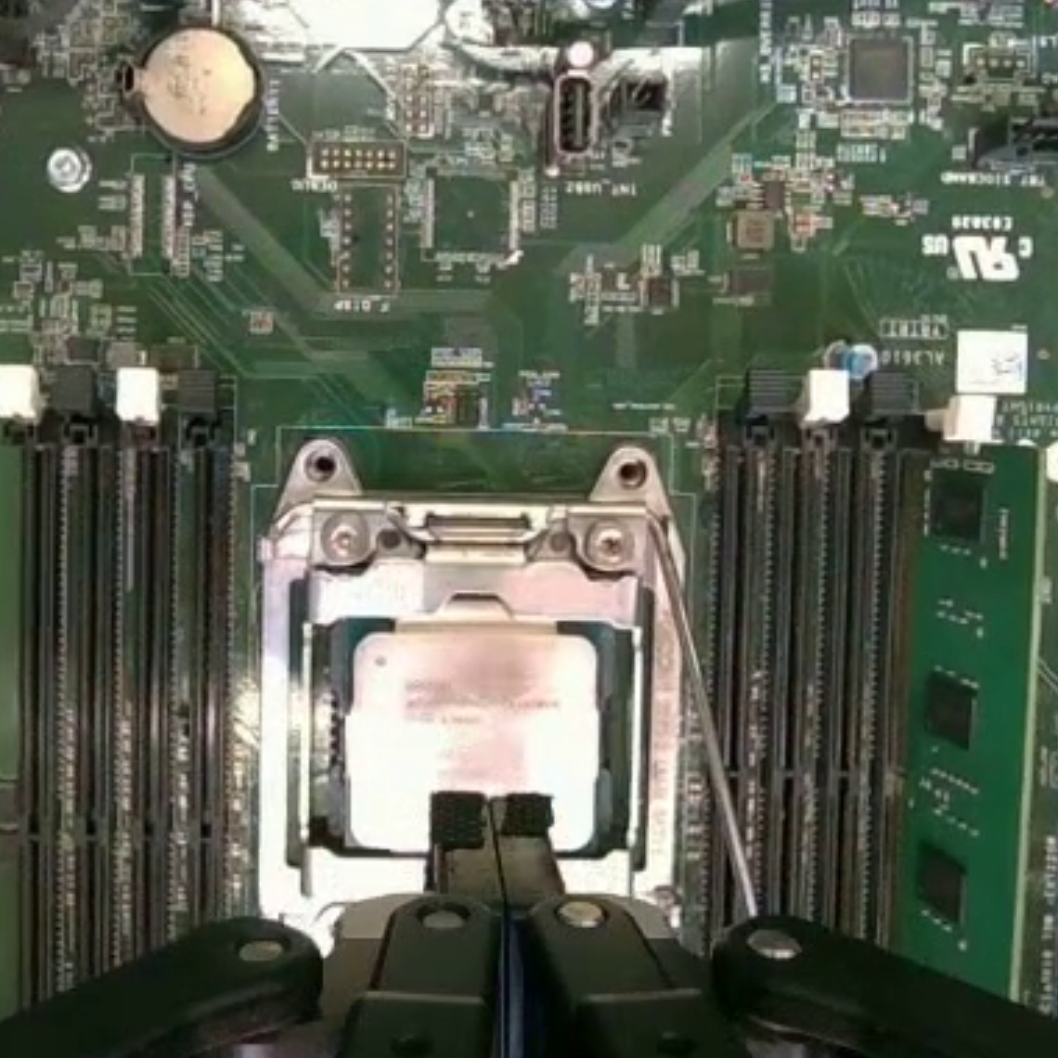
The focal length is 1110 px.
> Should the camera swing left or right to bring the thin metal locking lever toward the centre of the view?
right
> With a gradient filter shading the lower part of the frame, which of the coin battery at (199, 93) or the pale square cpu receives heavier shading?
the pale square cpu
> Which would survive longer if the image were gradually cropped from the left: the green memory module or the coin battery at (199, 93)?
the green memory module
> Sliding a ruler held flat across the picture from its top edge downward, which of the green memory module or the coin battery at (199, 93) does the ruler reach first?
the coin battery
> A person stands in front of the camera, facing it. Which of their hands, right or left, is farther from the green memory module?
right
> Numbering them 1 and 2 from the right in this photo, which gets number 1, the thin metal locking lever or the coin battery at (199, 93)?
the thin metal locking lever
